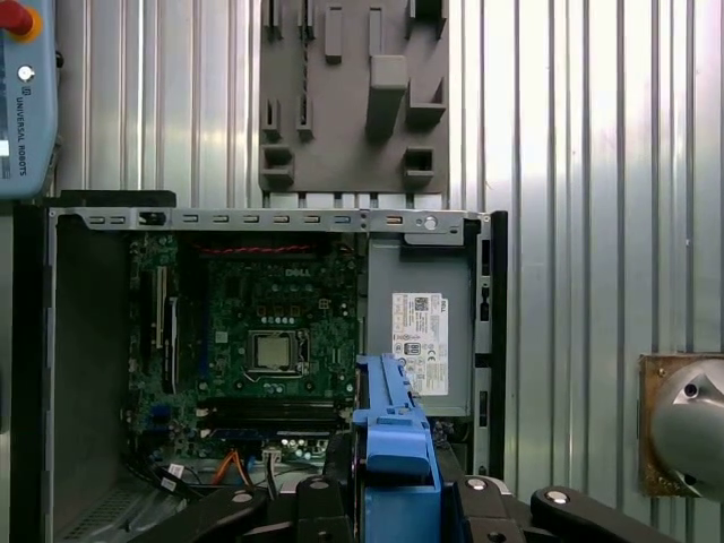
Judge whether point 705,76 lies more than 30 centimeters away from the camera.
yes
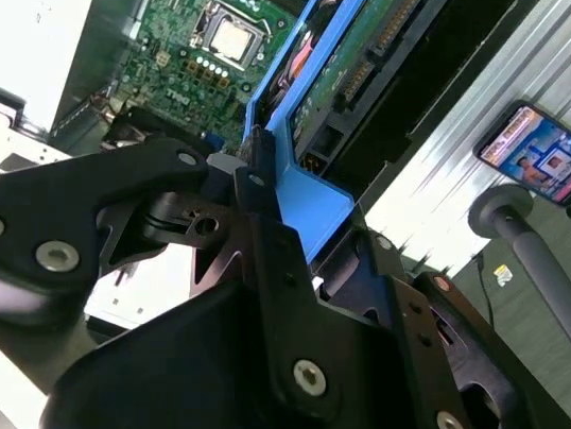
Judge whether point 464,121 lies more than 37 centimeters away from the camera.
yes
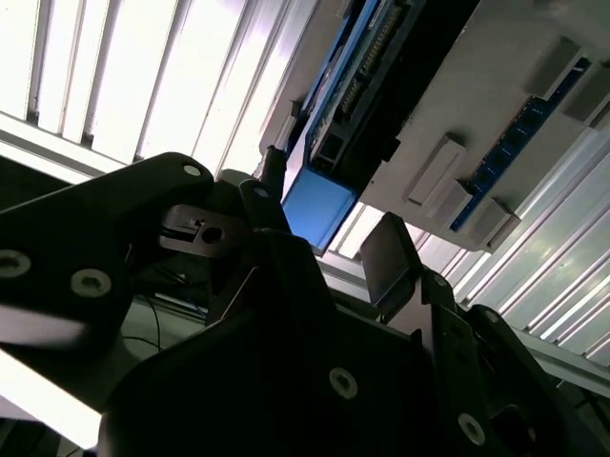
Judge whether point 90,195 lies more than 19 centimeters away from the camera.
no
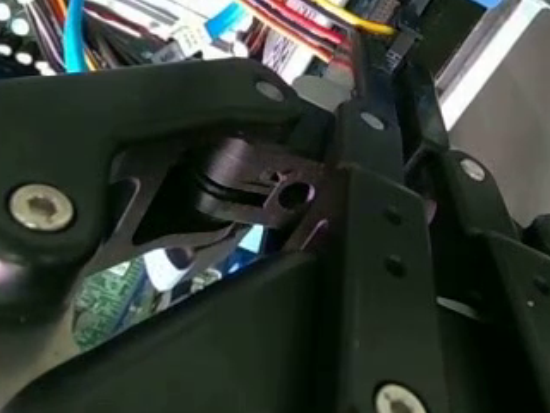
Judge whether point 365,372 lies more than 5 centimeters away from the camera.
yes
